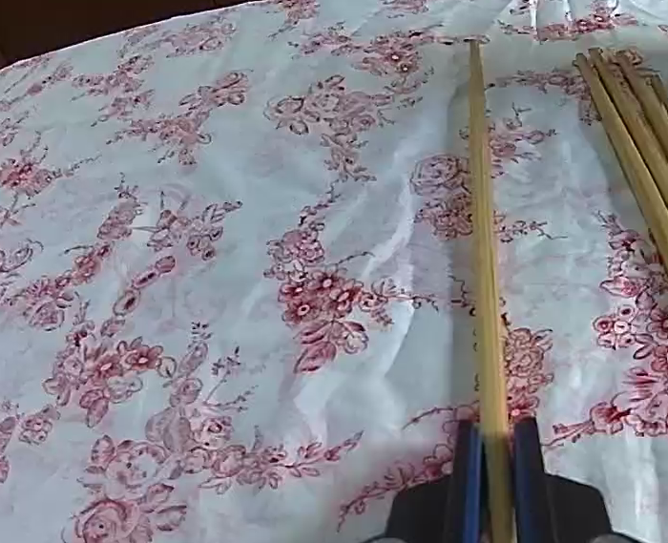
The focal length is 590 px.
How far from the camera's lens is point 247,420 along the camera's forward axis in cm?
14.5

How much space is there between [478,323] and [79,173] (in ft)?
0.629

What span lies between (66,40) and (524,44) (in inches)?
64.79

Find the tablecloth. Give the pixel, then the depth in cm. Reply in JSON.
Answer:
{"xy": [117, 266], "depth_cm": 19.6}

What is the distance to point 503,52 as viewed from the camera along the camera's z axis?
0.240 meters

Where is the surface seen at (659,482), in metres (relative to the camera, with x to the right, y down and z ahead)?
(0.070, 0.047, 0.109)

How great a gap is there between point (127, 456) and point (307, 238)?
85 millimetres

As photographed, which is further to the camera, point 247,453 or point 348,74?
point 348,74

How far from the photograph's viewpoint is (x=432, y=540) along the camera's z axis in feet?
0.260

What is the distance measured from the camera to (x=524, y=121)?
0.203m

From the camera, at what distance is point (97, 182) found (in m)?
0.235

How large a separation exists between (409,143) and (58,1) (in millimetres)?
1629

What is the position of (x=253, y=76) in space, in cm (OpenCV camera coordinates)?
(-4.1, -9.0, 26.5)

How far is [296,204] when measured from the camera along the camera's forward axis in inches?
7.71

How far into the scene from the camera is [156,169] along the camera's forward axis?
23.0 cm

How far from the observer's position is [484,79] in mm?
226

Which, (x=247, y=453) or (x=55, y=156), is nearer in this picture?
(x=247, y=453)

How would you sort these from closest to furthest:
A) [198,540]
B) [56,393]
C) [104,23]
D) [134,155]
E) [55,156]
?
[198,540] < [56,393] < [134,155] < [55,156] < [104,23]
